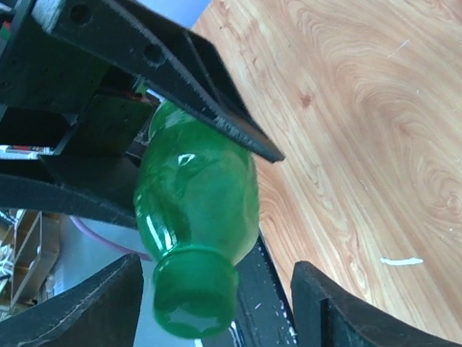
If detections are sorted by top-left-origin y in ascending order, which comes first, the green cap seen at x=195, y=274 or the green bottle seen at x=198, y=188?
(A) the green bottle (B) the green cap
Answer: (A)
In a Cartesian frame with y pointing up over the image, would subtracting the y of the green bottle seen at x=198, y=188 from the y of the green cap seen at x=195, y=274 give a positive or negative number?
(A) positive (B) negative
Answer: (B)
